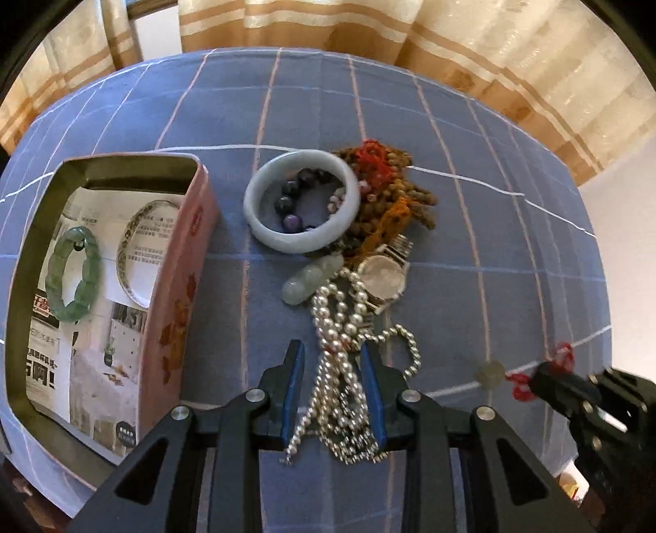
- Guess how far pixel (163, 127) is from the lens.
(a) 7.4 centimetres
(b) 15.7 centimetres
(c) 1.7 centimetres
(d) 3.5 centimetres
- (b) 15.7 centimetres
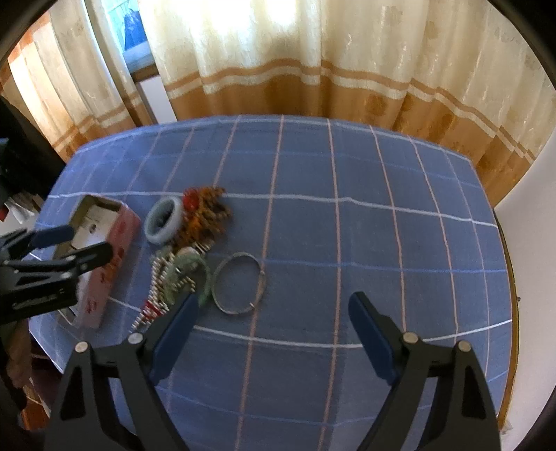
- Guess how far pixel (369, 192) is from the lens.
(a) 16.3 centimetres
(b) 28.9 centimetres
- (b) 28.9 centimetres
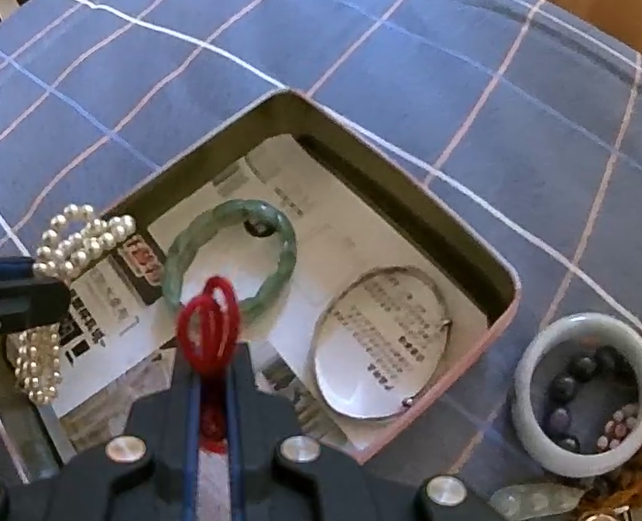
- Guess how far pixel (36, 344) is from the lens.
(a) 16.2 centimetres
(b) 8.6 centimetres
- (a) 16.2 centimetres
